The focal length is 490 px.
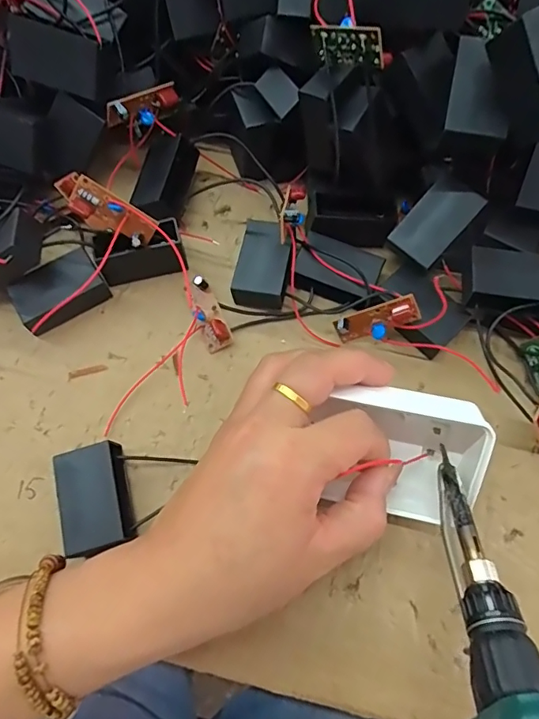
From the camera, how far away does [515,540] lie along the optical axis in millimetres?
241

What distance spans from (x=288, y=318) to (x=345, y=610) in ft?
0.50

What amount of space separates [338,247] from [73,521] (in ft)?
0.65

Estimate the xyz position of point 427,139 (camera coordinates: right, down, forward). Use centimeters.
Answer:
(8.7, -12.2, 27.3)

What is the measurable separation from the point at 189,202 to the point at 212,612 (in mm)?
234

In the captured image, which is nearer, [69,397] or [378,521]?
[378,521]

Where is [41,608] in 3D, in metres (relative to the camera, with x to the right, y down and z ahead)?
(-0.086, 0.095, 0.187)

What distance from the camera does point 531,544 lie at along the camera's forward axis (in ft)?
0.79

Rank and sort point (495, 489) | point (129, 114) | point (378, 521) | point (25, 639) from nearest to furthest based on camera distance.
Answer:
point (25, 639)
point (378, 521)
point (495, 489)
point (129, 114)

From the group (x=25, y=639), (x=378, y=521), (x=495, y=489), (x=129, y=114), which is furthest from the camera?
(x=129, y=114)

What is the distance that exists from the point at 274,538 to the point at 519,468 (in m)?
0.15

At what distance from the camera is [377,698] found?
21.8 centimetres

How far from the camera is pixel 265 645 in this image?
224 mm

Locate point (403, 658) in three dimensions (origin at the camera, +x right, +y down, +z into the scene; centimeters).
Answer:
(6.1, 13.6, 22.4)

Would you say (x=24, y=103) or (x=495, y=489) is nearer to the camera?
(x=495, y=489)

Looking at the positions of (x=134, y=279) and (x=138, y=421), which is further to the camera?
(x=134, y=279)

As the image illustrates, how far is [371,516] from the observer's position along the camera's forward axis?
0.675ft

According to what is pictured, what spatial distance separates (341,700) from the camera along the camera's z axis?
216 mm

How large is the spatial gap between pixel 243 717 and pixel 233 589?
0.963 feet

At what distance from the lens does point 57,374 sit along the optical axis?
26.8 centimetres

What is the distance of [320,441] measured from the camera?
19.1cm

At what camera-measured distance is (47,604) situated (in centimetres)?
19.0

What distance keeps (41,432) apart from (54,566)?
0.247 ft
